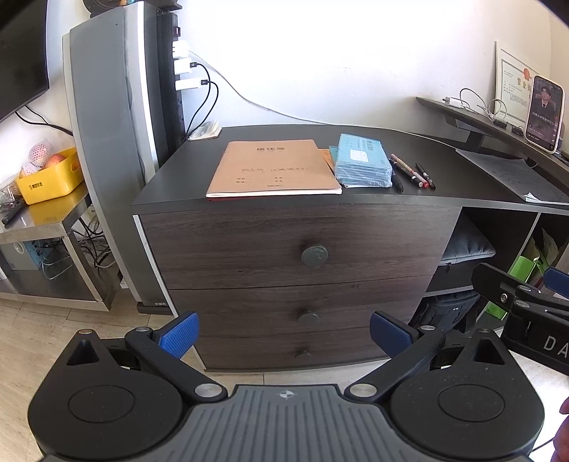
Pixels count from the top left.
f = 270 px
<question>Estimate the true distance between the spot at [270, 145] and the spot at [430, 130]. [millimetres] No need to be exact. Number only.</question>
<answer>625</answer>
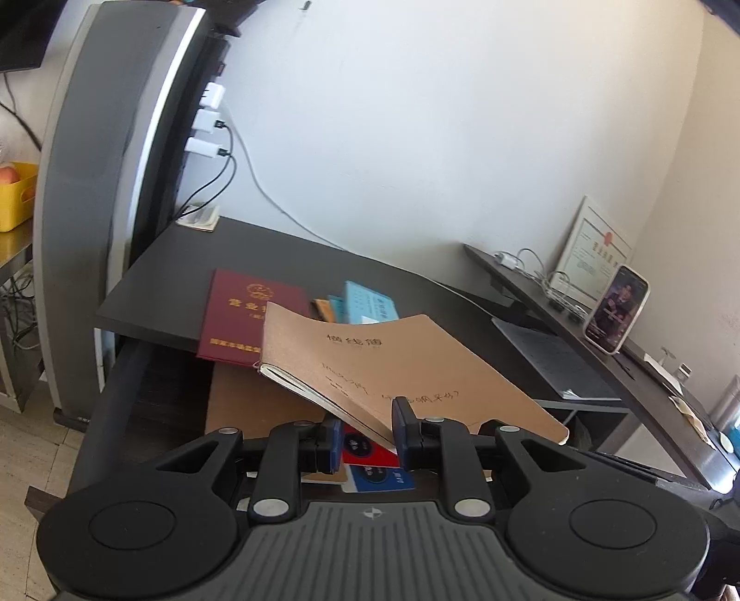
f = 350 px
<question>Estimate the true distance between the spot at [659, 324] and the spot at [390, 248]. [millimetres] No need to be exact. Number only.</question>
<answer>1054</answer>
